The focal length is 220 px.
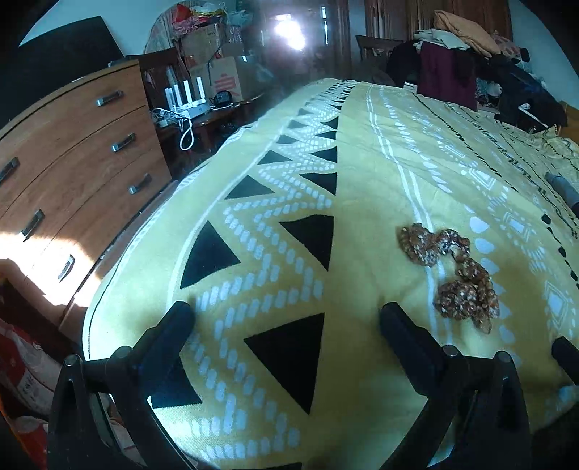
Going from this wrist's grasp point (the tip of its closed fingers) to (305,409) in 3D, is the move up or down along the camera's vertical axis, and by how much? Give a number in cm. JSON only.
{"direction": "down", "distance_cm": 4.5}

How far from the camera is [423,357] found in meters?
0.064

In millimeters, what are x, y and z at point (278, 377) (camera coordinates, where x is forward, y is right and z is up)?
(92, -6, -66)

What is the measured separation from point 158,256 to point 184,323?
6.9 centimetres

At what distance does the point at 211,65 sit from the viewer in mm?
1059

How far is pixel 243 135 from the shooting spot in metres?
0.358

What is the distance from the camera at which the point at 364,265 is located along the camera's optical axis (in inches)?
5.47

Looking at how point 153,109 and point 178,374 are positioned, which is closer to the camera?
point 178,374

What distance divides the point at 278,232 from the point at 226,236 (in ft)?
0.115

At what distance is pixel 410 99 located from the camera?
0.774 m

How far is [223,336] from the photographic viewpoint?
0.105m

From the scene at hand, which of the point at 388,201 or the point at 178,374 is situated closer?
the point at 178,374

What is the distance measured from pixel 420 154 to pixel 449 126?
418 mm

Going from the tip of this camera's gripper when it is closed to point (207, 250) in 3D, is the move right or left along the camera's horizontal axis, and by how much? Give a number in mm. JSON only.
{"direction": "left", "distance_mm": 53}

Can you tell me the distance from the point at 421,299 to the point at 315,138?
301 millimetres

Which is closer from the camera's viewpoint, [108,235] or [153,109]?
[108,235]

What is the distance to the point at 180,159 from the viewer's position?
1068 millimetres

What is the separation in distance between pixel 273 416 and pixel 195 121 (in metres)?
1.275

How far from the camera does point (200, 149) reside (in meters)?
1.093

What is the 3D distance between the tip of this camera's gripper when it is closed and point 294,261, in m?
0.022

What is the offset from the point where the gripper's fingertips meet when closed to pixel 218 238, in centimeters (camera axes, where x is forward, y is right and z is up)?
(1.4, -4.7, 3.6)

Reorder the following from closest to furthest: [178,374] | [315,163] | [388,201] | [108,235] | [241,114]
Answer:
[178,374] → [388,201] → [315,163] → [108,235] → [241,114]

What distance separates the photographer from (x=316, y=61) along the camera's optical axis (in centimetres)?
176.2

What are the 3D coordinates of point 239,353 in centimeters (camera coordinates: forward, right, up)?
(10.0, -2.5, -5.7)

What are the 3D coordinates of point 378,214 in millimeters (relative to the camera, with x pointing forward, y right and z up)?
(182, 76, 21)

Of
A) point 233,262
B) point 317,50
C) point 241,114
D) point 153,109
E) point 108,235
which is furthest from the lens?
point 317,50

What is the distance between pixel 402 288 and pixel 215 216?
140 millimetres
